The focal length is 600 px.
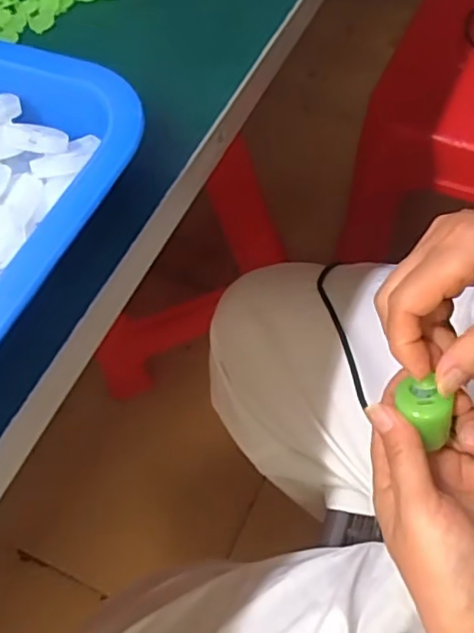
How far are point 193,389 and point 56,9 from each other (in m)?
0.716

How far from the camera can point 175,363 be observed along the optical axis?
3.326 ft

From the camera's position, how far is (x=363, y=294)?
0.491m

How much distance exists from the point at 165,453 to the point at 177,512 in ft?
0.299

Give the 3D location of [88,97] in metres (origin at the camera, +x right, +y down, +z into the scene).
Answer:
(-0.063, -0.096, 0.265)

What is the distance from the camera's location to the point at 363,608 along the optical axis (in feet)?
1.291

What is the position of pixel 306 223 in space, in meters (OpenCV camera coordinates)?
(0.149, -0.195, 1.221)

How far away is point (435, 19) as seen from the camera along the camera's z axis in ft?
2.184

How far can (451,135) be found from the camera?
58.6 centimetres

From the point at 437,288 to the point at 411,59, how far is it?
0.477 meters

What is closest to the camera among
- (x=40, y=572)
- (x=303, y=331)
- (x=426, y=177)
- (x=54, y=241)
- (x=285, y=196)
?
(x=54, y=241)

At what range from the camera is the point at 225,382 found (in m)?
0.559

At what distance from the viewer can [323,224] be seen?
1223 mm

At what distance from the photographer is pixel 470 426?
0.300m

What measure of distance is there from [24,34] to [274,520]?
0.695 m

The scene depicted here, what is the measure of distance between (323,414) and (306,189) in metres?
0.813

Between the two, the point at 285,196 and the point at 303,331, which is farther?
the point at 285,196

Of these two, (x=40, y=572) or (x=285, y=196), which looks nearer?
(x=40, y=572)

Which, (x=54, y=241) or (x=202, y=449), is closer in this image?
(x=54, y=241)

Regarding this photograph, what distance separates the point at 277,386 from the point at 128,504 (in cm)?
52.1

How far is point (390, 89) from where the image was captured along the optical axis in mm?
620

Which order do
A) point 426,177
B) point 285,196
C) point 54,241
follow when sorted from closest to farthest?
point 54,241 < point 426,177 < point 285,196

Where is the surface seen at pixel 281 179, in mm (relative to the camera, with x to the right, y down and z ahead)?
(97, -283, 1206)
